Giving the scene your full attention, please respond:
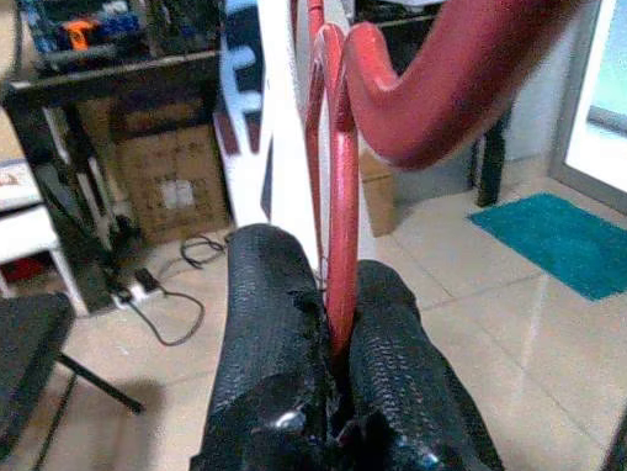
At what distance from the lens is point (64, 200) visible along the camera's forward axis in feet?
4.151

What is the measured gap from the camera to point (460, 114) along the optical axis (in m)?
0.081

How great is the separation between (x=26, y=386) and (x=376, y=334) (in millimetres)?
880

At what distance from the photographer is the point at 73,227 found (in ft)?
4.275

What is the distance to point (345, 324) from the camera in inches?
2.72

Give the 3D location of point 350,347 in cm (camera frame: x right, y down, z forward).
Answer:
(0.5, 1.6, 7.0)

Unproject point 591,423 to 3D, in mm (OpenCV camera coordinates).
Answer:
(524, 354, 960)

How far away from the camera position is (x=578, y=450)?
3.034 ft

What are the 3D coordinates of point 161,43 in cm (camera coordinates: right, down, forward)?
(-37.4, -47.4, 119.9)

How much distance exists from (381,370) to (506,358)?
1138 millimetres

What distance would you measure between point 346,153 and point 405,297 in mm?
35

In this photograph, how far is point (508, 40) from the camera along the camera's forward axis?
7.9cm

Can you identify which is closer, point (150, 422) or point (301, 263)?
point (301, 263)

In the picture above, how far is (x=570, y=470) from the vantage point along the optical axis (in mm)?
900

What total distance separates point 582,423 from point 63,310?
0.996 m

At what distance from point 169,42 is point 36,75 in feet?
1.048

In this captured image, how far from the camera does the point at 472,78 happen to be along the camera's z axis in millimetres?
80

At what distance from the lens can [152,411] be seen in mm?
1107

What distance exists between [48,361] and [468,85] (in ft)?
3.054
